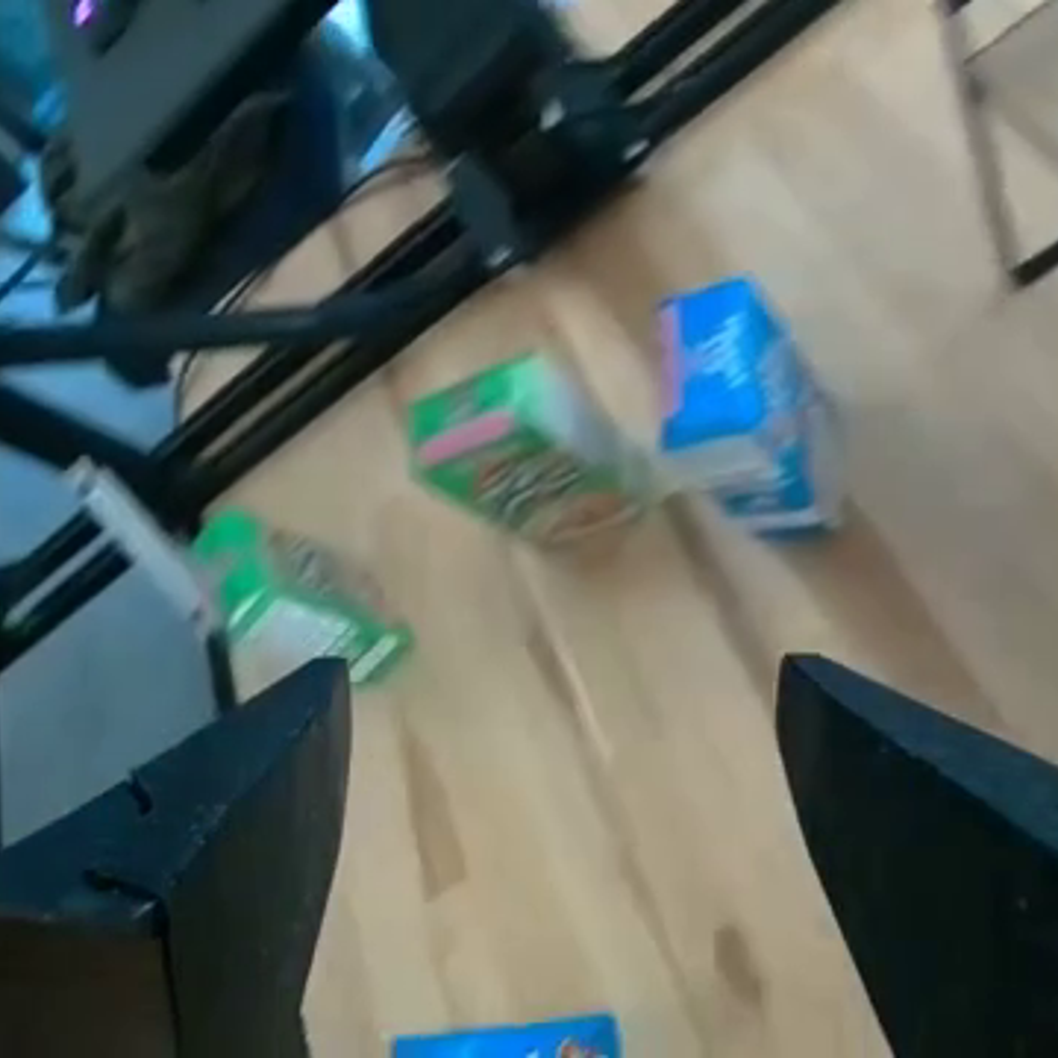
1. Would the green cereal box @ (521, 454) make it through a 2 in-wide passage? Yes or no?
no
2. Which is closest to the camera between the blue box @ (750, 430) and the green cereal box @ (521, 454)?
the blue box
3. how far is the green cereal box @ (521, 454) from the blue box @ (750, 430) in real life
around 121 mm
